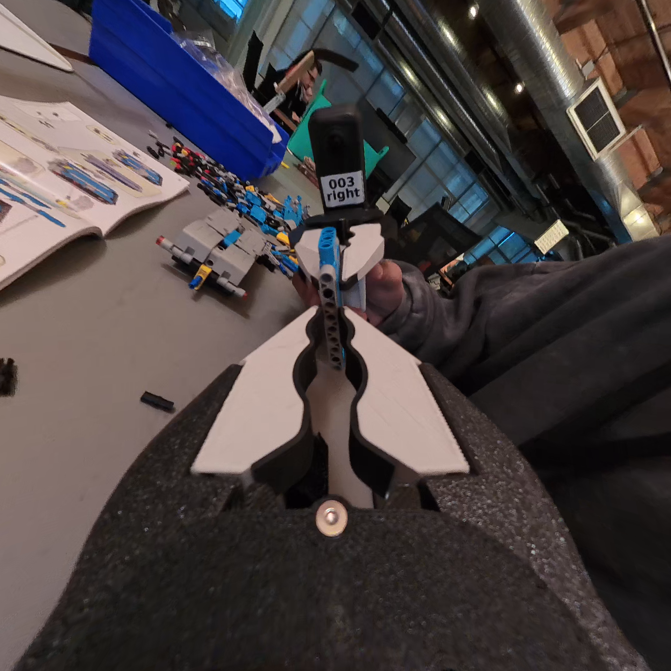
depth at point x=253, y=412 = 7.7 centimeters
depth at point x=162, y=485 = 6.0 centimeters
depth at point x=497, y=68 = 400.8 centimeters
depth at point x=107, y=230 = 21.0 centimeters
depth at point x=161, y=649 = 3.8 centimeters
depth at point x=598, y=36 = 297.2 centimeters
